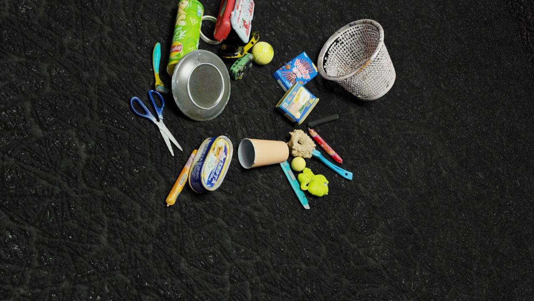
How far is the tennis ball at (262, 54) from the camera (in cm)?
112.4
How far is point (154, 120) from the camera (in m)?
0.92
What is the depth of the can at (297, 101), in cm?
112.2
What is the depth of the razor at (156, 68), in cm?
95.5
